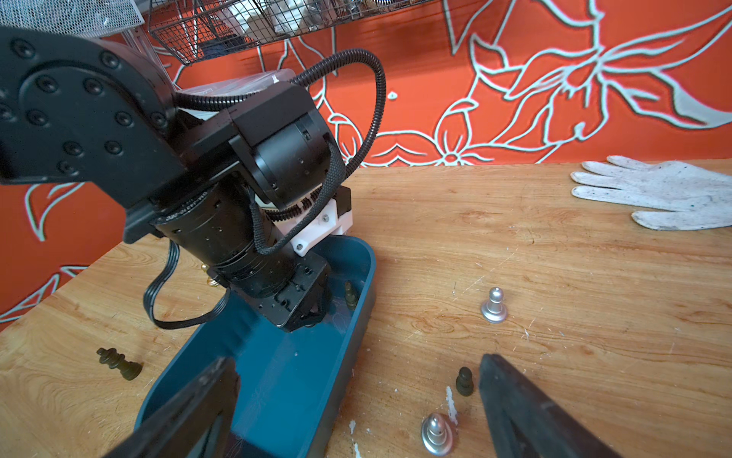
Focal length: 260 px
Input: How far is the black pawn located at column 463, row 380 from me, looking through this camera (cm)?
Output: 22.5
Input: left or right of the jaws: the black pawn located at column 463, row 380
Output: right
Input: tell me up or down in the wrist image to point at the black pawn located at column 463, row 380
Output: down
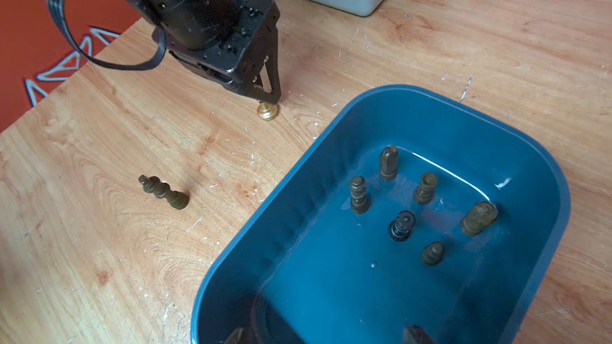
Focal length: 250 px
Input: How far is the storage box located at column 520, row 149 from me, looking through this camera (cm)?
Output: 18.0
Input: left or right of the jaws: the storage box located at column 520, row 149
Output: right
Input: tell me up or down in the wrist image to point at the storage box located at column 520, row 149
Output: up
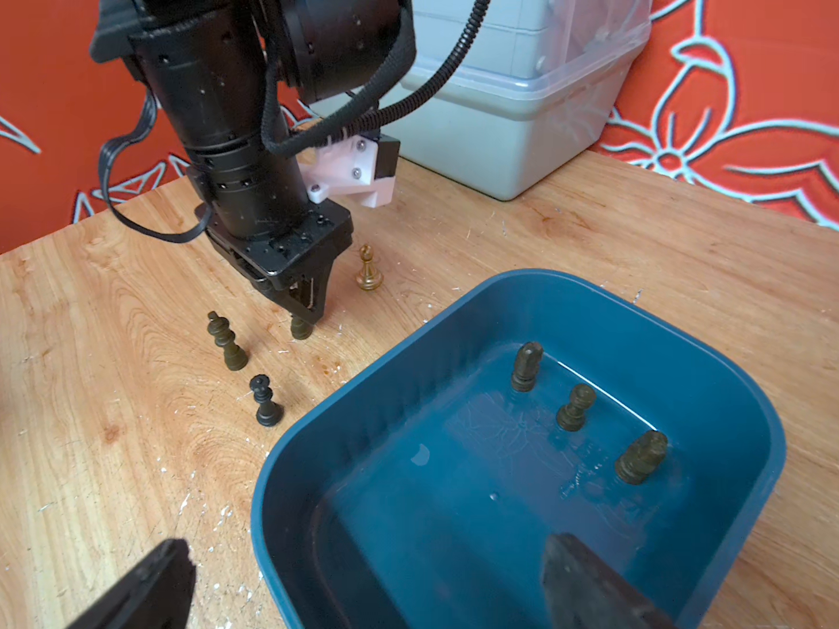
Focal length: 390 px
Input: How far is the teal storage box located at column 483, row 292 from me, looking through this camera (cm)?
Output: 26.8
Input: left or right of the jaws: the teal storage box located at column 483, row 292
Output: right
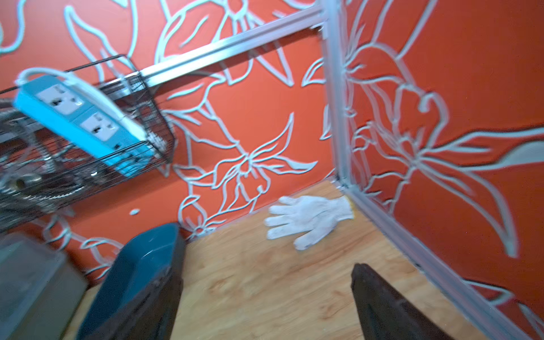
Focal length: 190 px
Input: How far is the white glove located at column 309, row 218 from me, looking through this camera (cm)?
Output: 46.4
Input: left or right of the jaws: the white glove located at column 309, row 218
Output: right
